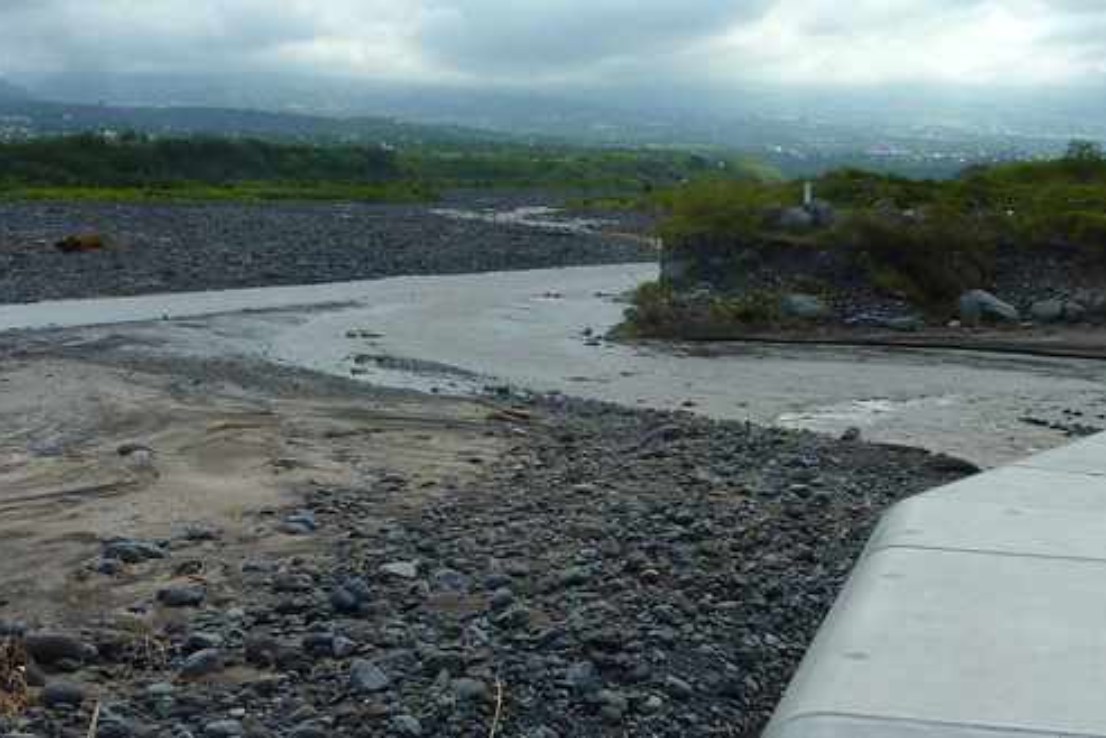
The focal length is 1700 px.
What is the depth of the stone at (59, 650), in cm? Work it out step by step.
Endpoints: (22, 648), (98, 648)
Real span ≈ 28.1 cm
Span in pixels = 98 - 22 = 76 px
Distance from the camera = focal length · real span / span in pixels = 1700 · 28.1 / 76 = 628.6 cm
